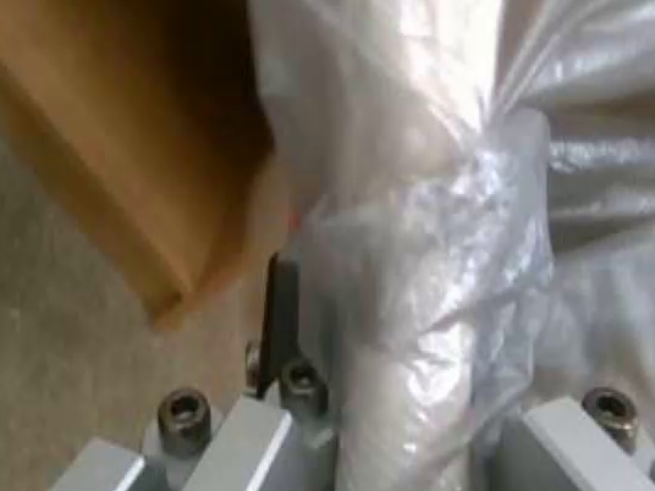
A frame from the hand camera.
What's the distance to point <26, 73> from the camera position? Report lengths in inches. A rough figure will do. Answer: 19 in
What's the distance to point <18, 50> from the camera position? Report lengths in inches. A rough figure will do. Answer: 19 in
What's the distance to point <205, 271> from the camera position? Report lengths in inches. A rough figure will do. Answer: 22 in
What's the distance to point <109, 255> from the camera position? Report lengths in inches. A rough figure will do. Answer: 22 in
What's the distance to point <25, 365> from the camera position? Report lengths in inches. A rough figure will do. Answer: 18 in
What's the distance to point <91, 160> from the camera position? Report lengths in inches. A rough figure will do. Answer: 20 in
